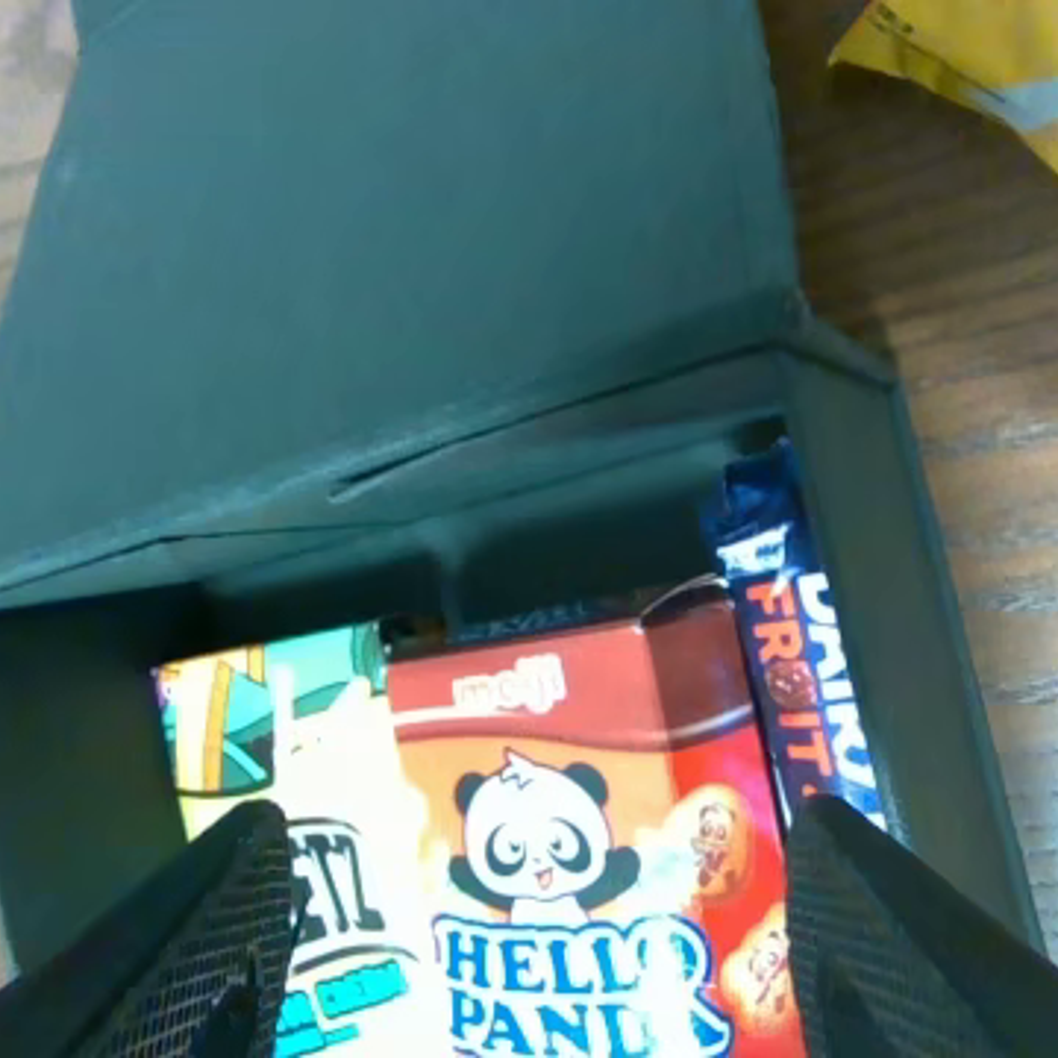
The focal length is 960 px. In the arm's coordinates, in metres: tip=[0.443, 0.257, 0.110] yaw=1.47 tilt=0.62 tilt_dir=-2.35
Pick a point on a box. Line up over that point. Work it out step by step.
Box: at (407, 339)
Going straight down, the gripper lands at: (764, 696)
Gap right in the picture ≈ -0.046 m
Gap up in the picture ≈ 0.061 m
Picture right, in the arm's axes = (cos(yaw), sin(yaw)) = (cos(1.47), sin(1.47)) = (0.101, 0.995)
Picture up, in the arm's axes = (-sin(yaw), cos(yaw)) = (-0.995, 0.101)
Move = gap right * picture right + gap up * picture up = -0.046 * (0.101, 0.995) + 0.061 * (-0.995, 0.101) = (-0.065, -0.040) m
New position = tip + move = (0.443, 0.257) + (-0.065, -0.040) = (0.378, 0.217) m
Length of the move = sqrt((-0.065)^2 + (-0.040)^2) = 0.076 m
Lined up to begin with (within 0.02 m)? 0.076 >= 0.02, so no
